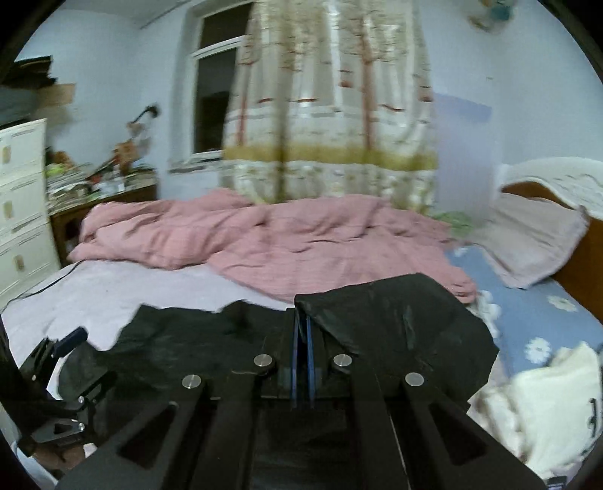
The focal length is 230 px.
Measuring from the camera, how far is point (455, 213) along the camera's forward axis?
1094mm

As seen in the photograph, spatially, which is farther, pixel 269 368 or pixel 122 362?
pixel 122 362

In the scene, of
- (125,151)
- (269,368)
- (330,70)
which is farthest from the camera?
(125,151)

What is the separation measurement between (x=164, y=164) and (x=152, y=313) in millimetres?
1539

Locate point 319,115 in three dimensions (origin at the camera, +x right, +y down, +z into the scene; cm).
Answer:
(9.4, -69.8, 101.3)

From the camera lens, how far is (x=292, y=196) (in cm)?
125.1

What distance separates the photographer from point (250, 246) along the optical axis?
69.0cm

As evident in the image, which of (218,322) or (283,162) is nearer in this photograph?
(218,322)

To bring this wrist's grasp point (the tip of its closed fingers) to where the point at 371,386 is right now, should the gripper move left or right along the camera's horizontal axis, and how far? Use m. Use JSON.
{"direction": "right", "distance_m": 0.021}

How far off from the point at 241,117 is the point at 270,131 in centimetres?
21.8

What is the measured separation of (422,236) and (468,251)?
0.634 ft

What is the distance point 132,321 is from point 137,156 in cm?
178.3

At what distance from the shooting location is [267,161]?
1.144m

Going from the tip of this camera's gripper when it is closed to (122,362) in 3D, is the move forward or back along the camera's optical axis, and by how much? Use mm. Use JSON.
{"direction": "forward", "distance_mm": 155}

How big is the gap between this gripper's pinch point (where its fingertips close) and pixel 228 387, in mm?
72

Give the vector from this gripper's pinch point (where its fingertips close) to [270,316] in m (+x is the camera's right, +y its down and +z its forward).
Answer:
(-0.066, 0.099, 0.357)

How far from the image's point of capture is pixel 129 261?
74.0 cm

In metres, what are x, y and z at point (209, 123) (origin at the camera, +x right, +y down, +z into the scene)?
(-0.693, -0.995, 1.466)

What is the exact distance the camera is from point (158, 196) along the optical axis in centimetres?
158.3

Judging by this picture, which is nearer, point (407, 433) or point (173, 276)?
point (407, 433)

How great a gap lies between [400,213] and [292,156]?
66.2 cm

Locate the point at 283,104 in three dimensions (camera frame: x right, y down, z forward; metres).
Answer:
(-0.095, -0.811, 1.072)

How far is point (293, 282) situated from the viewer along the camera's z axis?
57.7cm

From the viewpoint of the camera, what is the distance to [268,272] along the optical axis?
61.8 cm

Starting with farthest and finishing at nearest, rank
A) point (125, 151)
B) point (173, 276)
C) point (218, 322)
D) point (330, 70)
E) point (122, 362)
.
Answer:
point (125, 151) > point (330, 70) > point (173, 276) > point (218, 322) > point (122, 362)

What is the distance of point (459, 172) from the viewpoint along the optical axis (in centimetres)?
101.6

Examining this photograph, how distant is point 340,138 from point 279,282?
0.793 metres
